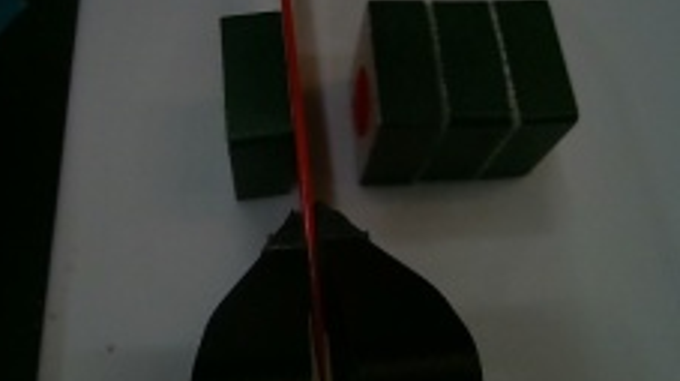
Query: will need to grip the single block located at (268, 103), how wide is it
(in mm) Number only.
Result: 19
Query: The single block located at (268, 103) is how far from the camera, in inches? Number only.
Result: 5.7
